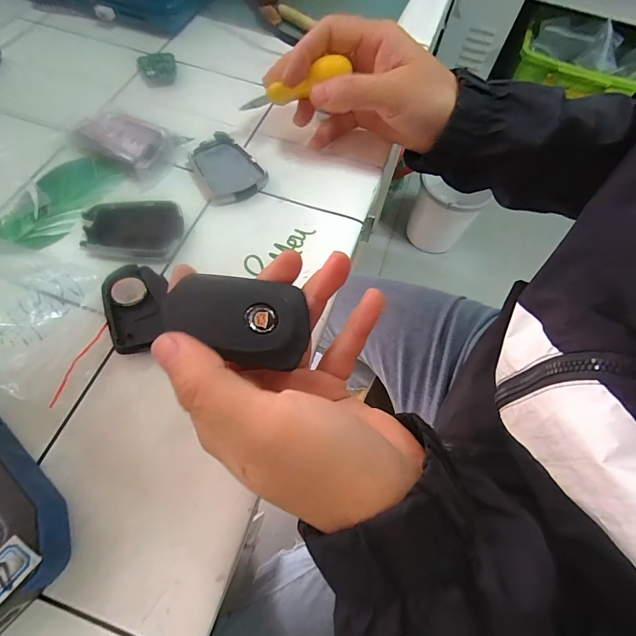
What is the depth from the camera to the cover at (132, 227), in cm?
21.9
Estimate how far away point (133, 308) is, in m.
0.19
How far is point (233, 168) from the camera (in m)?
0.24
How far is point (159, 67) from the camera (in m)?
0.29
